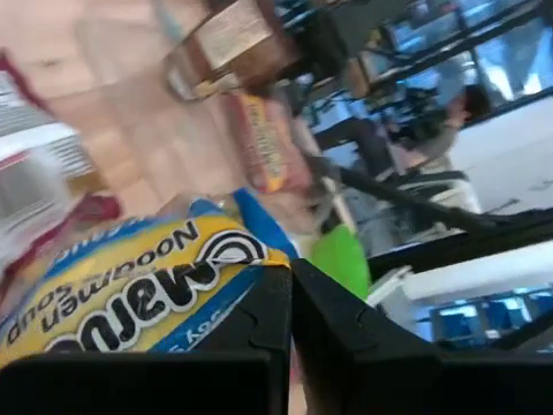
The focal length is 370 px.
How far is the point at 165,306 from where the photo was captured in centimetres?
10.1

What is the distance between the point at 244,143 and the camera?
0.46 meters

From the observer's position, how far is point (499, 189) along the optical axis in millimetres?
3608

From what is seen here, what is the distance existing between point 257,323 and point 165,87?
35.9 centimetres

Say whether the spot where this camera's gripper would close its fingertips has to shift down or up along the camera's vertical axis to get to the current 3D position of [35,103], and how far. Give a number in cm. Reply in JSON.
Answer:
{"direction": "up", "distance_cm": 7.7}

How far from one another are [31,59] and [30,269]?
170 millimetres

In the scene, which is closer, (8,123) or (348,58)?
(8,123)

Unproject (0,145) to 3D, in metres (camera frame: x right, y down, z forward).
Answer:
(-0.123, -0.028, 0.160)

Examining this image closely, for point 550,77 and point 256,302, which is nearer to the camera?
point 256,302

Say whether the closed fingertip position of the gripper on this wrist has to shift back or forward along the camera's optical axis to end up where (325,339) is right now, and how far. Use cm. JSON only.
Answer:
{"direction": "back", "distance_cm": 4.0}

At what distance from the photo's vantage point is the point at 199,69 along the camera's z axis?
371mm

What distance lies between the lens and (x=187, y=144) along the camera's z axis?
378 millimetres

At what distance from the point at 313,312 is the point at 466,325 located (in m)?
4.61

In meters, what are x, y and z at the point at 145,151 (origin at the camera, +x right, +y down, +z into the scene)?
(-0.114, -0.049, 0.321)

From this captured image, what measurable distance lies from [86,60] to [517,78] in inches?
141.05

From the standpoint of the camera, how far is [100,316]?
102mm

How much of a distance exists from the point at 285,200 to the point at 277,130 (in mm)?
98

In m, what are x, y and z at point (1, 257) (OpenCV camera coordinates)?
(-0.115, 0.021, 0.149)

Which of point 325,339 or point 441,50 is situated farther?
point 441,50

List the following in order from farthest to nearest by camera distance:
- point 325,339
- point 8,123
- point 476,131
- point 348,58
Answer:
point 476,131, point 348,58, point 8,123, point 325,339

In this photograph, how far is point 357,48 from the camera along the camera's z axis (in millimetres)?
509

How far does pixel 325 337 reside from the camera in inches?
2.75

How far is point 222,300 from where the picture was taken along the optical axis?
3.94 inches

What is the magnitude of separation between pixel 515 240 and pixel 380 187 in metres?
0.20

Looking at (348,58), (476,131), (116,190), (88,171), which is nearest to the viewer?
(88,171)

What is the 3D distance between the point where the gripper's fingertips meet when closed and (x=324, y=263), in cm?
44.0

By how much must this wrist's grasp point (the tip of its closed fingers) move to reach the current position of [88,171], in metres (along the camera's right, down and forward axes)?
(-0.108, -0.040, 0.089)
